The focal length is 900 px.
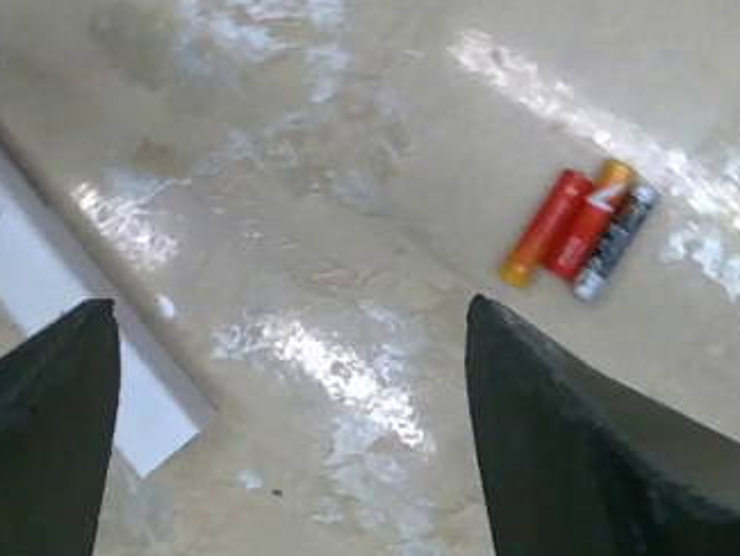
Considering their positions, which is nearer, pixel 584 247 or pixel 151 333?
pixel 584 247

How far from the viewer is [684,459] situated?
86 mm

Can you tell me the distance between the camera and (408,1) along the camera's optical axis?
1.004 feet

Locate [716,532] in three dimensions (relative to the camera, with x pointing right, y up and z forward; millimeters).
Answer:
(24, -17, 65)

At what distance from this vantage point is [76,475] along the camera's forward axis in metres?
0.118

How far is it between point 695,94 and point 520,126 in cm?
5.7

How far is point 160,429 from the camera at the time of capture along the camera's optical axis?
30.9cm

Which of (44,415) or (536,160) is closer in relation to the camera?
(44,415)

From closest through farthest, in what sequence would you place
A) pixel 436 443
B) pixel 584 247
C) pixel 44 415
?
pixel 44 415, pixel 584 247, pixel 436 443

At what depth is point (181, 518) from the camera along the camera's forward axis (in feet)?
1.108

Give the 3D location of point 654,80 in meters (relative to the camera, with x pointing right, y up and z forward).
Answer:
(0.094, 0.066, 0.301)

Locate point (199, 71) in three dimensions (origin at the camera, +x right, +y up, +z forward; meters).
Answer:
(-0.062, 0.075, 0.317)

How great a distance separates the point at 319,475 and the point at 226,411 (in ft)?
0.134

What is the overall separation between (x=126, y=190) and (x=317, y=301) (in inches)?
3.22

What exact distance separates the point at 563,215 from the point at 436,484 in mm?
105

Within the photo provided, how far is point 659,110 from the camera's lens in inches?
11.89

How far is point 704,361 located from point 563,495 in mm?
229

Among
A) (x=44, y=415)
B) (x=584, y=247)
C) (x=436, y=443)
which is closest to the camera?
(x=44, y=415)

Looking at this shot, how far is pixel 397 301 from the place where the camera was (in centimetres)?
31.9

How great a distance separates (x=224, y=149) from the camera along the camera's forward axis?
31.9cm

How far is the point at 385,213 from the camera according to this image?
31.6 cm

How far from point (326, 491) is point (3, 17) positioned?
213mm
